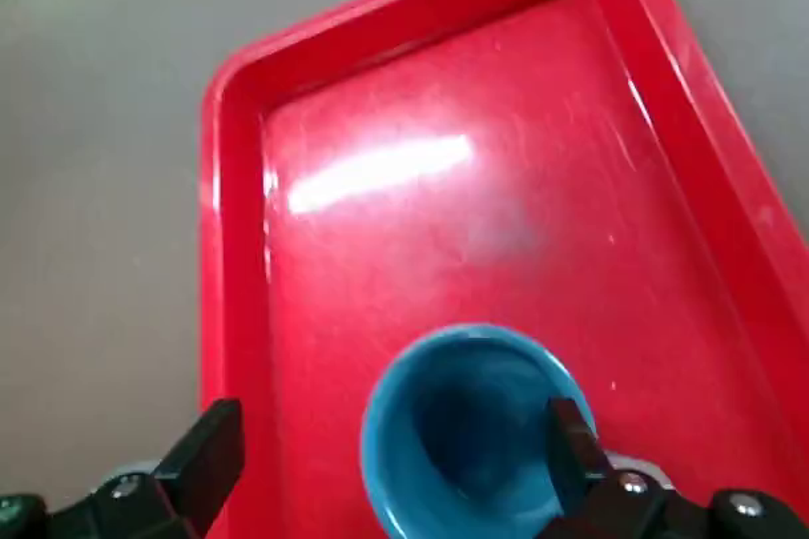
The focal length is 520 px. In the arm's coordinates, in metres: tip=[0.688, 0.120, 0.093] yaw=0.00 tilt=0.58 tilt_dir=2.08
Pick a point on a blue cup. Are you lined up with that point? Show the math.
Blue cup: at (466, 439)
Where the gripper would land: (459, 409)
Gap right in the image ≈ 0.001 m
Gap up in the image ≈ -0.012 m
Image right, in the arm's axes = (cos(yaw), sin(yaw)) = (cos(0.00), sin(0.00)) = (1.000, 0.000)
Image up, in the arm's axes = (-sin(yaw), cos(yaw)) = (0.000, 1.000)
Move = gap right × image right + gap up × image up = 0.001 × (1.000, 0.000) + (-0.012) × (0.000, 1.000) = (0.001, -0.012) m
Goal = tip + move = (0.688, 0.120) + (0.001, -0.012) = (0.689, 0.108) m
Distance to move = √(0.001² + (-0.012)²) = 0.012 m
Lined up (within 0.02 m)? 0.012 < 0.02, so yes
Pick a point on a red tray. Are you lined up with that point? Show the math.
Red tray: at (398, 220)
Where the gripper would land: (459, 409)
Gap right in the image ≈ -0.034 m
Gap up in the image ≈ 0.097 m
Image right, in the arm's axes = (cos(yaw), sin(yaw)) = (cos(0.00), sin(0.00)) = (1.000, 0.000)
Image up, in the arm's axes = (-sin(yaw), cos(yaw)) = (0.000, 1.000)
Move = gap right × image right + gap up × image up = -0.034 × (1.000, 0.000) + 0.097 × (0.000, 1.000) = (-0.034, 0.097) m
Goal = tip + move = (0.688, 0.120) + (-0.034, 0.097) = (0.654, 0.217) m
Distance to move = √((-0.034)² + 0.097²) = 0.103 m
Lined up (within 0.02 m)? 0.103 ≥ 0.02, so no
